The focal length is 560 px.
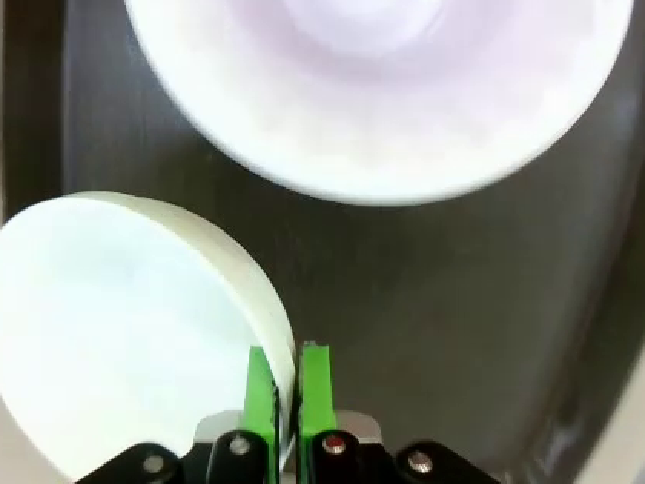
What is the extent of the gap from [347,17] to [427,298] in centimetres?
12.6

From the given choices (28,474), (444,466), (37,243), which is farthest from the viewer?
(28,474)

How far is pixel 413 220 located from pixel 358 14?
0.088m

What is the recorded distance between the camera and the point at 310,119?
0.111 m

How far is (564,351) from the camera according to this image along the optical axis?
0.258 m

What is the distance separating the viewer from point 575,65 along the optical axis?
0.101m

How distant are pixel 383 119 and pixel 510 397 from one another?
20.0 centimetres

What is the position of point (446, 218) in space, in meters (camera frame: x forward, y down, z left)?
(0.232, -0.010, -0.052)

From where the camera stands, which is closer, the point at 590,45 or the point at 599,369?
the point at 590,45

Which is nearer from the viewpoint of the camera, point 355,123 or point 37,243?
point 355,123

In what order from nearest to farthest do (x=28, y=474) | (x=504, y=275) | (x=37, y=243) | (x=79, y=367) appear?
(x=37, y=243) → (x=79, y=367) → (x=504, y=275) → (x=28, y=474)

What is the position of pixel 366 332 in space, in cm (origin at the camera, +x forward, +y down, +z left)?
(25.4, 4.2, -2.0)

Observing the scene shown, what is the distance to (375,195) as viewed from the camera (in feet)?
0.345

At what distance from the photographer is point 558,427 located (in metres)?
0.270

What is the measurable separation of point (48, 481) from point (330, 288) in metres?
0.239

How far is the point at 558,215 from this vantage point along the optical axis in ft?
0.755

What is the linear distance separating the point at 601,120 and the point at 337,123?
6.10 inches

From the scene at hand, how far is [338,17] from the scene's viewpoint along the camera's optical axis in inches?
7.58

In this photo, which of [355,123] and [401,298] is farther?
[401,298]

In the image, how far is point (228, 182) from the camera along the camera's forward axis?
0.227m

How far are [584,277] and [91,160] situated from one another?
9.00 inches

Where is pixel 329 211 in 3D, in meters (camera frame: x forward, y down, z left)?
(0.232, -0.013, -0.003)

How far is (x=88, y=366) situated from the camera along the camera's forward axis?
0.174 meters
